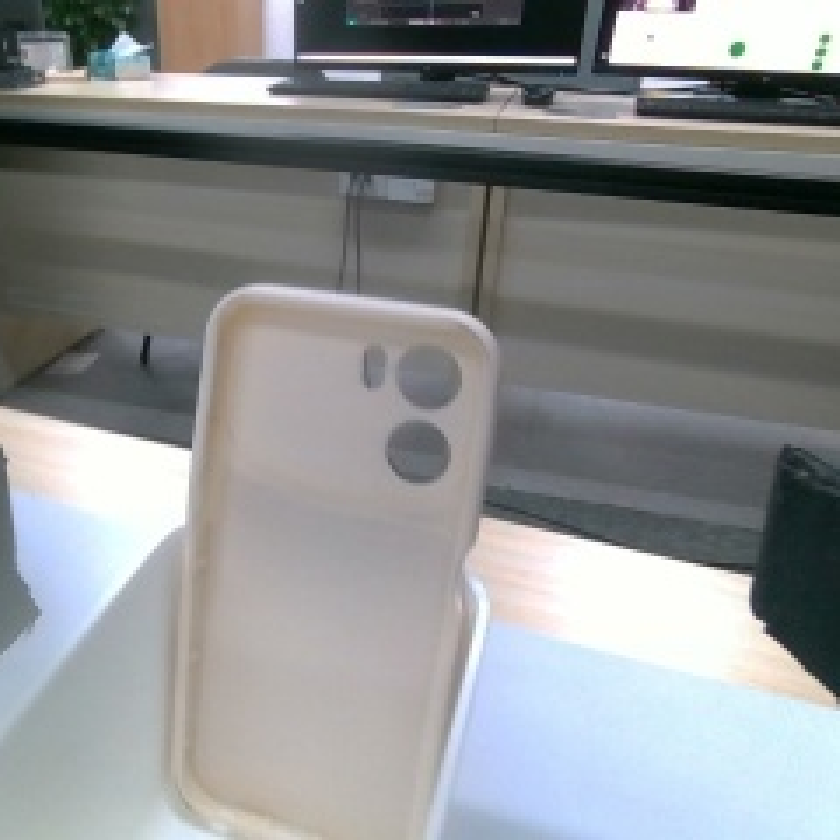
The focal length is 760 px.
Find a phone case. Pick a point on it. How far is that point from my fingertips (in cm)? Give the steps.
Where the fingertips would meet: at (373, 462), depth ≈ 11.2 cm
Phone case: at (348, 379), depth ≈ 21.3 cm
Forward = object depth - fingertip depth = 21.3 - 11.2 = 10.1 cm
Right of the fingertips ≈ 0.1 cm
Down from the fingertips ≈ -1.7 cm
Straight-line distance = √(forward² + right² + down²) = √(10.1² + 0.1² + (-1.7)²) = 10.2 cm
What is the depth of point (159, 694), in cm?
23.3
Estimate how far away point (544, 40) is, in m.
1.47
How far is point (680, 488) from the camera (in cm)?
161.4
